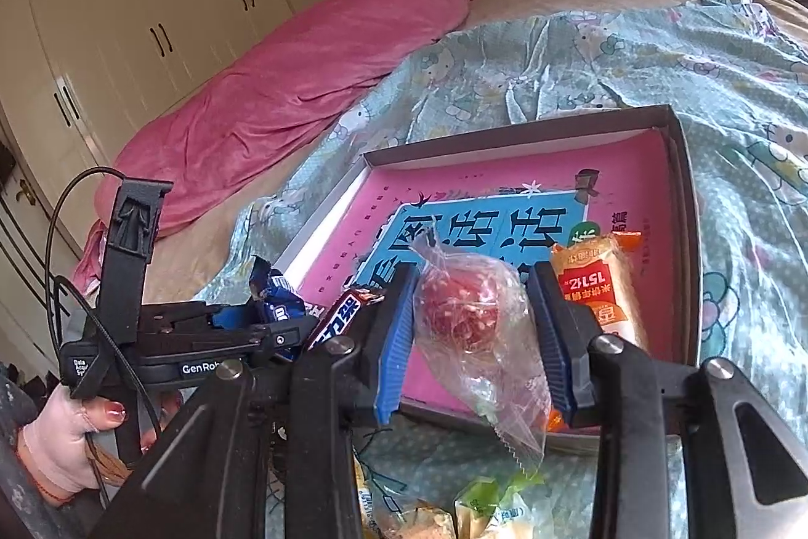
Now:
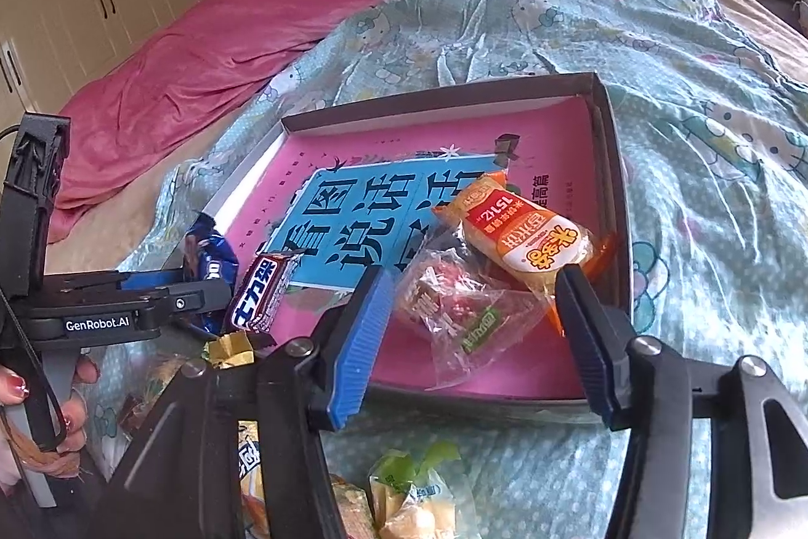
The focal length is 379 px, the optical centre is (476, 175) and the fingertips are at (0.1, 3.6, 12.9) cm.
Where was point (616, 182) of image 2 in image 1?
[690, 215]
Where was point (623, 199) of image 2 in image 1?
[696, 231]
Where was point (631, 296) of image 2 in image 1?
[700, 325]
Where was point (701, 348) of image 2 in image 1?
[767, 373]
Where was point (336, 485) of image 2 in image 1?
[422, 507]
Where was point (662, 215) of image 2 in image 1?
[732, 244]
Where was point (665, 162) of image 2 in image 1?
[733, 190]
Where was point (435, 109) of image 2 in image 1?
[513, 145]
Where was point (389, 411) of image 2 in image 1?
[480, 443]
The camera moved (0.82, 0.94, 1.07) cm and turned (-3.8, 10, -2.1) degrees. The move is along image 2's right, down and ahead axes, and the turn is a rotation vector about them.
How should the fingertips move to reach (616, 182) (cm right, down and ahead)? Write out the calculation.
Match in image 1: (690, 215)
Lens distortion: too large to triangulate
Estimated depth ≈ 18.1 cm
Right of the camera ≈ 7.0 cm
Down from the camera ≈ 0.4 cm
Offset = (right, down, depth) − fingertips = (7.0, 0.4, 18.1) − (0.1, 3.6, 12.9) = (6.9, -3.2, 5.2) cm
Would the fingertips close on that exact spot? no
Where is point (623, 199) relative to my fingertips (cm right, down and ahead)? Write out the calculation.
Match in image 1: (696, 231)
Lens distortion: too large to triangulate
Estimated depth ≈ 16.2 cm
Right of the camera ≈ 6.6 cm
Down from the camera ≈ 1.1 cm
Offset = (right, down, depth) − fingertips = (6.6, 1.1, 16.2) − (0.1, 3.6, 12.9) = (6.5, -2.5, 3.3) cm
Would the fingertips close on that exact spot? no
